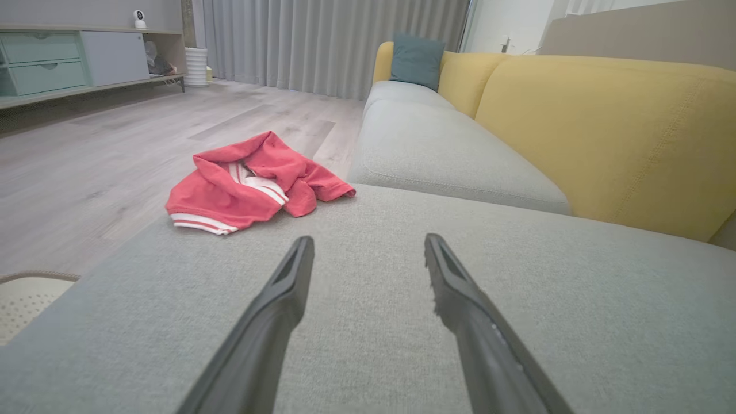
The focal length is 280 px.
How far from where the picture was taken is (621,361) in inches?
9.15

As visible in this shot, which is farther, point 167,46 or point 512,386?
point 167,46

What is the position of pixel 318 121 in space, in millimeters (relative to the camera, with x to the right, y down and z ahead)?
(-418, -831, 2351)

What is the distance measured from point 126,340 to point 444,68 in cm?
279.8

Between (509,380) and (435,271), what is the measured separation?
4.0cm

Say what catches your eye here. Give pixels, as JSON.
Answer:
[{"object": "pale perforated basket", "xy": [23, 299]}]

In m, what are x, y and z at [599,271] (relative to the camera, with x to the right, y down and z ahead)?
(0.283, 0.064, 0.334)

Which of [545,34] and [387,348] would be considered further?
[545,34]

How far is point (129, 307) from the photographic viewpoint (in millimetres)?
229

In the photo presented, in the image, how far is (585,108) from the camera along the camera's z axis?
2.428ft

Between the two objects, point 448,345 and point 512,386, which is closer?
point 512,386

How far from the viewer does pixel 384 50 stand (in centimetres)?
254.9

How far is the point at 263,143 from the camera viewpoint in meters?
0.397

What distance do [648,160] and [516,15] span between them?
75.14 inches

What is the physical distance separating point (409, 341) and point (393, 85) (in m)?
2.295

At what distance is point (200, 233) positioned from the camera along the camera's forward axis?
1.048 feet

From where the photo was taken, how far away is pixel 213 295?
245 mm

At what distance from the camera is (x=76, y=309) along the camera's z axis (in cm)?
22.6
